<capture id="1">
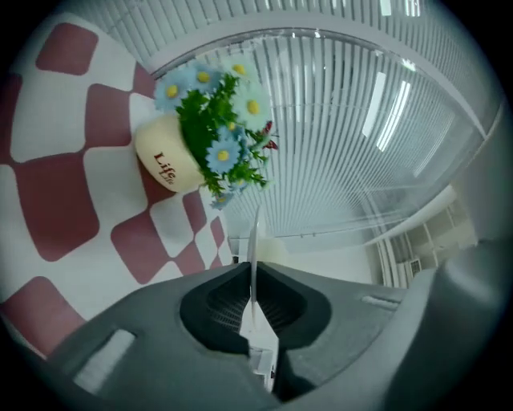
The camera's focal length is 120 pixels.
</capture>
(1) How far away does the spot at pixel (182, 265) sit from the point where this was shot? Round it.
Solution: around 18 cm
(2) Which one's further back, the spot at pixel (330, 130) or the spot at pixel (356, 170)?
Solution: the spot at pixel (356, 170)
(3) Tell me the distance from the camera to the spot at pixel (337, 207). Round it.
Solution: around 61 cm
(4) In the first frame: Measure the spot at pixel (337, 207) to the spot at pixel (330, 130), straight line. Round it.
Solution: around 49 cm
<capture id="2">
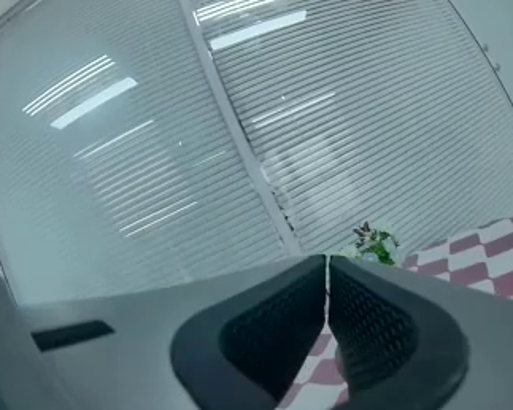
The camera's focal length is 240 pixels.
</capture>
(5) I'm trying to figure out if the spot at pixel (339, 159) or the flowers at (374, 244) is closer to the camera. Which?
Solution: the flowers at (374, 244)
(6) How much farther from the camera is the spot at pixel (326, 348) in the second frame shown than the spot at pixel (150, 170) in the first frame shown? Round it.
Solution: 37 cm
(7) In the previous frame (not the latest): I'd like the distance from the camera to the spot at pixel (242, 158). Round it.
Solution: around 13 cm
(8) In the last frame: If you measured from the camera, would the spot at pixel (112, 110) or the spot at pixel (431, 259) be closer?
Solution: the spot at pixel (431, 259)
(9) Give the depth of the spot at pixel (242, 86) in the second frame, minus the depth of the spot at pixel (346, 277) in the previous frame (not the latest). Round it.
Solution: -93 cm
